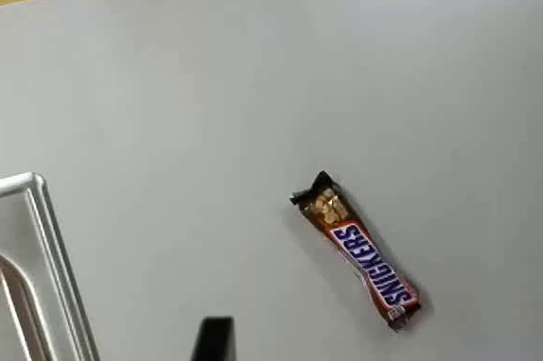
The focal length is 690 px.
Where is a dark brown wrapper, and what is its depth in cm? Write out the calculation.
Location: (324, 205)
Endpoints: (310, 188), (411, 315)
Apparent size = √((411 - 310)² + (315 - 188)²) = 162 px
True size ≈ 12.1 cm
Distance from the camera = focal length · true size / apparent size = 690 · 12.1 / 162 = 51.5 cm
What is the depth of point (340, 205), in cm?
49.2
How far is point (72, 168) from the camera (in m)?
0.48
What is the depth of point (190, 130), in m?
0.49
